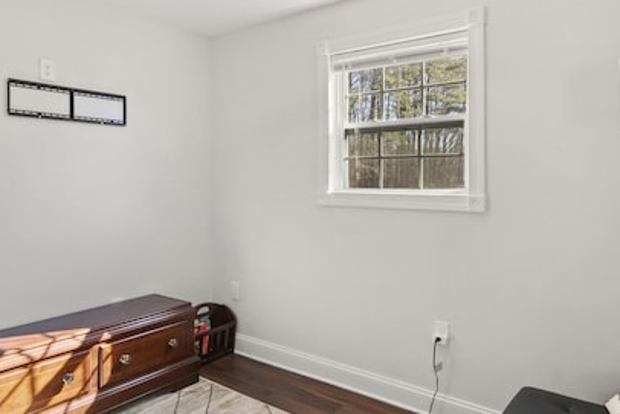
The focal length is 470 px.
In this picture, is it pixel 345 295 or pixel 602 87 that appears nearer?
pixel 602 87

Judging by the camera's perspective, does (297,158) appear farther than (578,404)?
Yes

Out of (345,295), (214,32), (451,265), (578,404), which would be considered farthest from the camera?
(214,32)

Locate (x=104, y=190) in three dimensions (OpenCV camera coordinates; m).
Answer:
(-1.33, -0.12, 3.11)

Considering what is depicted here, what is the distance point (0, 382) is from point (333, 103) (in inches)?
90.8

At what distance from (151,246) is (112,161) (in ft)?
2.19

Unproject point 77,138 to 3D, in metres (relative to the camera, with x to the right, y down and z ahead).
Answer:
(-1.44, -0.43, 2.94)

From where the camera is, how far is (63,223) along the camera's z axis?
291 centimetres

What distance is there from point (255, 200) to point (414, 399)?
1.68 metres

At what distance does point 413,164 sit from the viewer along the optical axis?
282cm

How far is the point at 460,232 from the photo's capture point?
2.53m

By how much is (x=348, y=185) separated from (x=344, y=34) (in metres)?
0.97

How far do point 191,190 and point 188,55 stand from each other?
40.4 inches

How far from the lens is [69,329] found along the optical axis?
2.66m

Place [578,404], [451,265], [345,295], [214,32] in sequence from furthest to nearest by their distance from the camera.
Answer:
[214,32] > [345,295] > [451,265] > [578,404]

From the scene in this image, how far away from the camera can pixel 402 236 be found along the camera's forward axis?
2754 mm

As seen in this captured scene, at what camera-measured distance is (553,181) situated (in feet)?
7.31

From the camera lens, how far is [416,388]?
2.75m

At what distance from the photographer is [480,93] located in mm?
2412

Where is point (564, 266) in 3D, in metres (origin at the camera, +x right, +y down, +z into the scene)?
(1.20, 0.28, 2.23)

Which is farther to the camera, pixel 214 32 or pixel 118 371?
pixel 214 32

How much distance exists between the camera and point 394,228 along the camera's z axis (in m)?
2.78

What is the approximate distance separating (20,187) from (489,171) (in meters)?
2.57
